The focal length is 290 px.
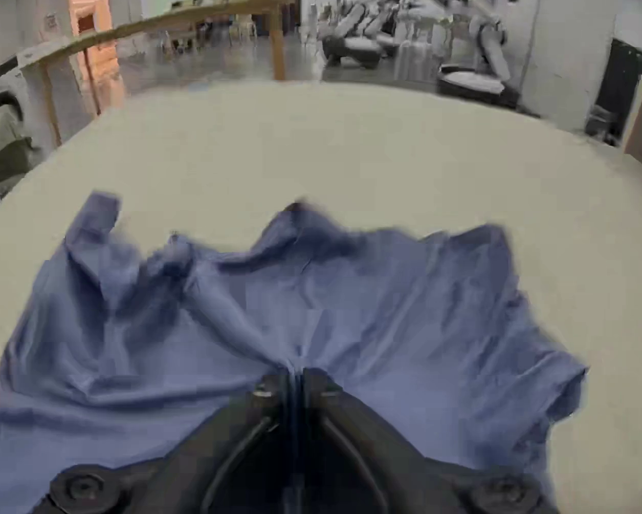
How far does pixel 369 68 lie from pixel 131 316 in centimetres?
371.3

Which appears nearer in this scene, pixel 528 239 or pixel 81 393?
pixel 81 393

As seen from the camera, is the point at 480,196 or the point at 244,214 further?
the point at 480,196

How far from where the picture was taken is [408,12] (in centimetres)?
287.1

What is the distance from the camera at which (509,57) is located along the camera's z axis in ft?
7.956

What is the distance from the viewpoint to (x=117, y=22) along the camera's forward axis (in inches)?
145.93

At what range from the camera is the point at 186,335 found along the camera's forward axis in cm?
17.1

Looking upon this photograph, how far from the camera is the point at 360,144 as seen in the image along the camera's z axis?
17.43 inches

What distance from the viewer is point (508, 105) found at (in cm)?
187.9

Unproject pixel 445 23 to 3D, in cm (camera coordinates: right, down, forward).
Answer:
(156.8, -273.0, 252.7)

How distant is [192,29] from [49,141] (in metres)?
4.614

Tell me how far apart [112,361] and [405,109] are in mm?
705

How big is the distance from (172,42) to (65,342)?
6714 mm

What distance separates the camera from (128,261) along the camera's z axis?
0.185m

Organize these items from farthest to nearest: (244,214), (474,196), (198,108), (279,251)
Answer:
1. (198,108)
2. (474,196)
3. (244,214)
4. (279,251)

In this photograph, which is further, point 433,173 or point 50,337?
point 433,173

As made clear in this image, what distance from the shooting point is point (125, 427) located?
4.90 inches

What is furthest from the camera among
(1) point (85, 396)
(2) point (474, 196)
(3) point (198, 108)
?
(3) point (198, 108)

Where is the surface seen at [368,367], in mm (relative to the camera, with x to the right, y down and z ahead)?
(29, 66, 166)

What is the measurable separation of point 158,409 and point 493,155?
0.606 meters

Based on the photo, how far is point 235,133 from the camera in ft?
1.501

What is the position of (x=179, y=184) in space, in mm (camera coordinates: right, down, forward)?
(-185, -96, 344)

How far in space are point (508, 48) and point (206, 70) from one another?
406.7 cm
